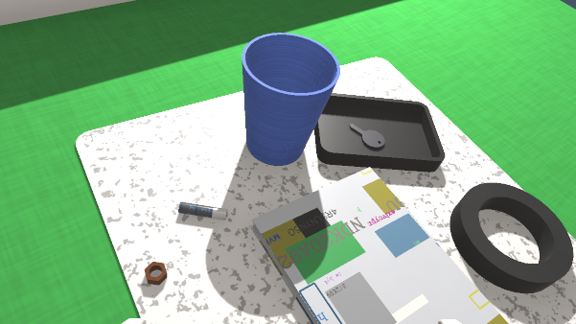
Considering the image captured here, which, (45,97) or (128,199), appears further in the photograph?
(45,97)

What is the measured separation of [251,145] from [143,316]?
193mm

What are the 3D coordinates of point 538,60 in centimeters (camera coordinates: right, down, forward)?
(40.6, -16.4, 68.7)

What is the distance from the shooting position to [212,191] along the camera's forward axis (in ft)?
1.377

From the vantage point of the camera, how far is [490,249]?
0.399 meters

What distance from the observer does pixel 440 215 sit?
44.7 centimetres

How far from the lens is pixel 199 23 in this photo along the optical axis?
60.2 cm

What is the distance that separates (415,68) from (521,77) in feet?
0.574

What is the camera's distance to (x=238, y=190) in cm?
42.5

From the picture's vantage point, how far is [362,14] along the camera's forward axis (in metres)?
0.691

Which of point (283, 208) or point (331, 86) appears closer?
point (331, 86)

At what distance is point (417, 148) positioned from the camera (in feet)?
1.647

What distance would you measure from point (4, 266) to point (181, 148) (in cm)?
18.5

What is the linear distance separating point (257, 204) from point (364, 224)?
106 millimetres

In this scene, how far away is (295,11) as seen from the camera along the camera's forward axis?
2.176ft

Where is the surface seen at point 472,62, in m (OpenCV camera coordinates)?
(0.283, -0.152, 0.651)

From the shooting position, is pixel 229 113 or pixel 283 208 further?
pixel 229 113
